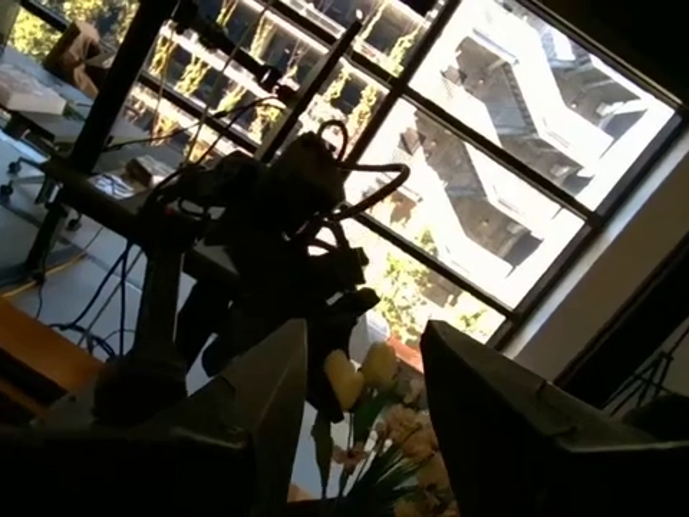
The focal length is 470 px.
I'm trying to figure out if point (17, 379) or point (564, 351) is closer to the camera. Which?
point (17, 379)
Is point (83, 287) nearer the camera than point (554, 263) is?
yes
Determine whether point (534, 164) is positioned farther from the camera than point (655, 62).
yes
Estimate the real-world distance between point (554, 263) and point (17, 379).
3.46 metres
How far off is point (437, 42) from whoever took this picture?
3.05 metres
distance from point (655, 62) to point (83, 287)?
3.40 metres
